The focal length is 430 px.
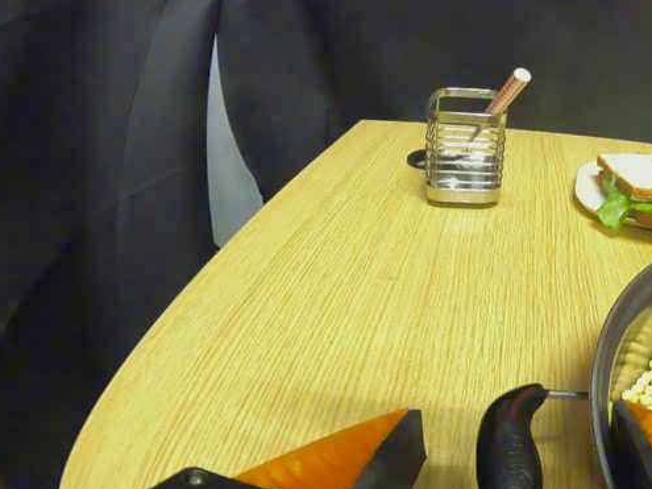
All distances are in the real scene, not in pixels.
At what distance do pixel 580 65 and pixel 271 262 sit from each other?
1.918 feet

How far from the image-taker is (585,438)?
0.547 feet

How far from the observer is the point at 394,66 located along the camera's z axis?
2.275ft

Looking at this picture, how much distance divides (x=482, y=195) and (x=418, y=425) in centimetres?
29.1

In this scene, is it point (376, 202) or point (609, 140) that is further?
point (609, 140)

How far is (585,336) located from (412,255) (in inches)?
6.06

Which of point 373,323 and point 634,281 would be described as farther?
point 373,323

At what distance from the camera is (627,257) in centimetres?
29.0

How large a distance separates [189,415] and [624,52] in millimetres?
751

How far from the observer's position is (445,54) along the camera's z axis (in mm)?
633

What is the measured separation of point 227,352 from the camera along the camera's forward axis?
10.56 inches

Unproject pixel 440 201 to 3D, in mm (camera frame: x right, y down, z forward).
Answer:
(110, -48, 394)

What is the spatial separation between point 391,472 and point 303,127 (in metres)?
0.799

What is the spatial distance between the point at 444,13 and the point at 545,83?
8.81 inches

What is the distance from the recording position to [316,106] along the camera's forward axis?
81.7 cm

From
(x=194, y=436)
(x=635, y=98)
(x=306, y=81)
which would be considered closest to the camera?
(x=194, y=436)

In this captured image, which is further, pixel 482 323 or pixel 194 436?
pixel 482 323

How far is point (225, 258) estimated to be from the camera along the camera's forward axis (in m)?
0.357

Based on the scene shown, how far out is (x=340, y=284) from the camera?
316mm

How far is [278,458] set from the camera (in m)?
0.120

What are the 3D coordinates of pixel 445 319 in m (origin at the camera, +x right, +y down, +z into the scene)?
(0.077, 0.058, 0.269)

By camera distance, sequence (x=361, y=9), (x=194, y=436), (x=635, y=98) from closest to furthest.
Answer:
(x=194, y=436) → (x=635, y=98) → (x=361, y=9)

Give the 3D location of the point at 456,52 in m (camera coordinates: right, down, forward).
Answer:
(0.194, -0.371, 0.622)
